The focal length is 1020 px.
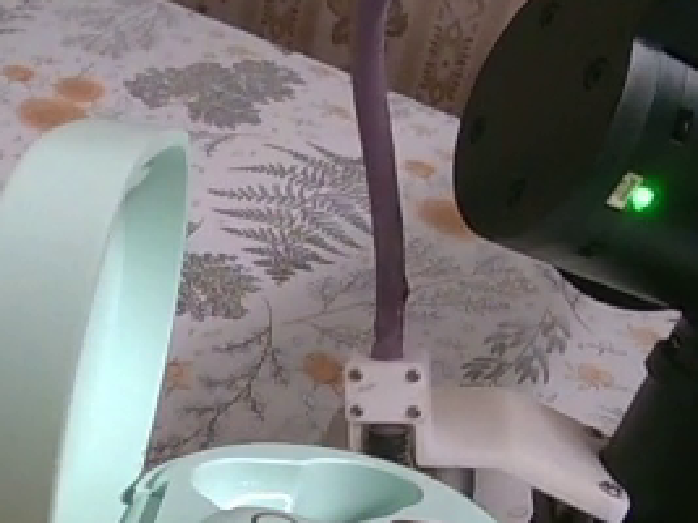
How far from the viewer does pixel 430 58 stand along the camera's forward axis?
78.4 centimetres

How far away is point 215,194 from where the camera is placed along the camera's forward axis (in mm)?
560

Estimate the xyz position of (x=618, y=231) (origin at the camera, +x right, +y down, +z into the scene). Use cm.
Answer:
(5.1, -0.5, 20.0)

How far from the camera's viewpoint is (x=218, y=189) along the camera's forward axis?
1.857 feet

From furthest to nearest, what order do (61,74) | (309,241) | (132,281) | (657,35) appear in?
(61,74) → (309,241) → (657,35) → (132,281)

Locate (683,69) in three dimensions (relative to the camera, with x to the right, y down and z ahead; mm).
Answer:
(61, -35, 195)

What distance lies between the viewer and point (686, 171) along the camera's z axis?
197 millimetres

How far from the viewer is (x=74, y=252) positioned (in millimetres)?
65

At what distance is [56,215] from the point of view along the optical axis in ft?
0.220

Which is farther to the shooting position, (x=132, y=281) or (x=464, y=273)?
(x=464, y=273)

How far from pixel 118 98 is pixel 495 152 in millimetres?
451

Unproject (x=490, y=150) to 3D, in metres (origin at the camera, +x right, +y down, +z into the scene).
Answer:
(0.030, -0.023, 0.224)

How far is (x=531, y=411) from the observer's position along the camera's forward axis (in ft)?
0.880

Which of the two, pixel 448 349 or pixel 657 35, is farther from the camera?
pixel 448 349

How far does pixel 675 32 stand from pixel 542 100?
0.029 meters

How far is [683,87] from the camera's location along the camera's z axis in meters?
0.195

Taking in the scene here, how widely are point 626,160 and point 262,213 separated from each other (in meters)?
0.376

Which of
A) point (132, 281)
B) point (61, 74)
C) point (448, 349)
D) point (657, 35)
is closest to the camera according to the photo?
point (132, 281)

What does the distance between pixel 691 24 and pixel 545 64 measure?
0.106 ft

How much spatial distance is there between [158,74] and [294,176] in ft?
0.458

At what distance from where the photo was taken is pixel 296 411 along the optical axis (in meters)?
0.424

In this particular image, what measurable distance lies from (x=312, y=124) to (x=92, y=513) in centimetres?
58.3
